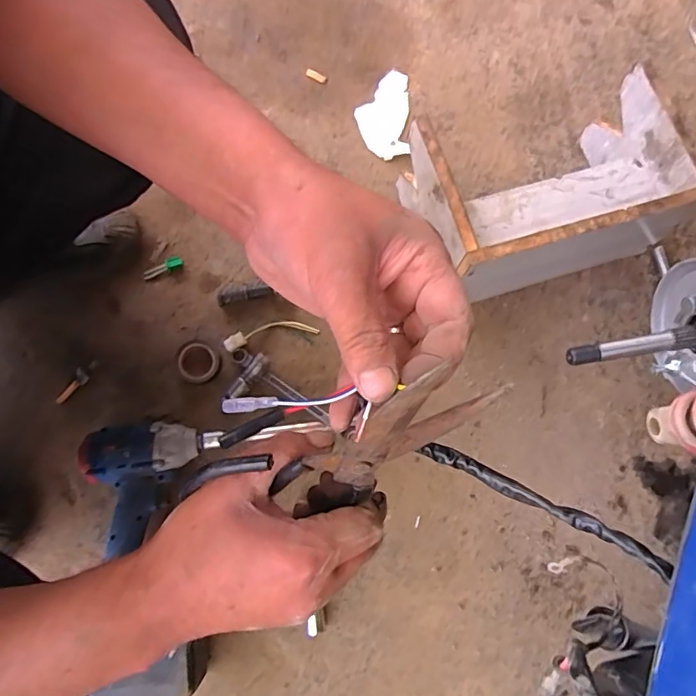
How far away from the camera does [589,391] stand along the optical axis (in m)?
0.677

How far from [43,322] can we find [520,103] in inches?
29.16

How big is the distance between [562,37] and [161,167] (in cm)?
77.9

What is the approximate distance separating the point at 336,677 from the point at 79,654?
43.4 cm

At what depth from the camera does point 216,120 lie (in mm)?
265

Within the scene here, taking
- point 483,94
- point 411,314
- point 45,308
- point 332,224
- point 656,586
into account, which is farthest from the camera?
point 483,94

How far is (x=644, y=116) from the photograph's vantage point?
0.634 metres

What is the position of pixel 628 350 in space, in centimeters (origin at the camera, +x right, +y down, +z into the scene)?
(24.4, 0.2, 45.4)

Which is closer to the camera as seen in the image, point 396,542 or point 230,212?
point 230,212

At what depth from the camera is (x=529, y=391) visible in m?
0.688

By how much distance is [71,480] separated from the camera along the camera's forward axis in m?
0.640

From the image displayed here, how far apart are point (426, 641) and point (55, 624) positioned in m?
0.476

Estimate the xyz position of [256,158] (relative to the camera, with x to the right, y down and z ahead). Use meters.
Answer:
(-0.045, -0.094, 0.259)

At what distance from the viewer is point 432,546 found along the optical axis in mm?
642

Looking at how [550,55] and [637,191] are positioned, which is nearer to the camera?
[637,191]

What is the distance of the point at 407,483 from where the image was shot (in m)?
0.655

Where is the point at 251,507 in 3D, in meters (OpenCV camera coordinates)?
(-0.052, 0.085, 0.279)

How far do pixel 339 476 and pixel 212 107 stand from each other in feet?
0.666

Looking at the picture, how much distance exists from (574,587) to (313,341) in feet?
1.459

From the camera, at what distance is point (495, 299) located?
70.8 cm

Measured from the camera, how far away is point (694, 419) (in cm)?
30.9

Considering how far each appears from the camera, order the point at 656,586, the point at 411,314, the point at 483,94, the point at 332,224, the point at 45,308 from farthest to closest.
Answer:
the point at 483,94, the point at 45,308, the point at 656,586, the point at 411,314, the point at 332,224

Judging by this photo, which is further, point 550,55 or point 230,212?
point 550,55
